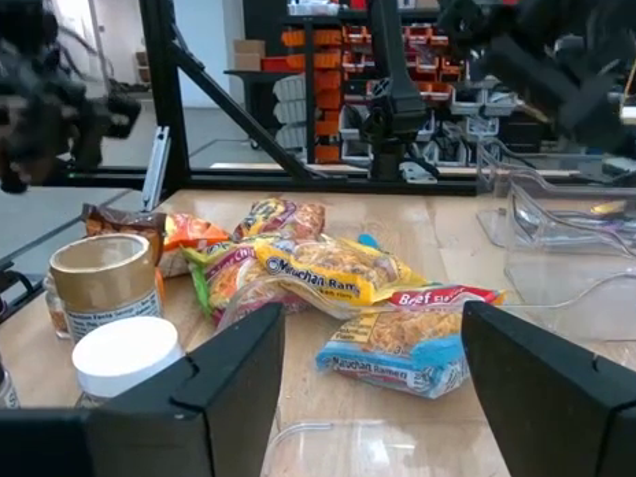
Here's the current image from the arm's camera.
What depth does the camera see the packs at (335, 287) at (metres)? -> 0.370 metres.
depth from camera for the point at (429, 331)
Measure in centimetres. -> That's 31.3 centimetres.
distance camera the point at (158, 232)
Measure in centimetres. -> 33.3 centimetres, roughly.
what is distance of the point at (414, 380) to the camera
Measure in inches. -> Roughly 12.0 inches from the viewpoint.
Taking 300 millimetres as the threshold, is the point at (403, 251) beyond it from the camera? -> Yes
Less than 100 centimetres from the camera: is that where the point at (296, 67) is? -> No
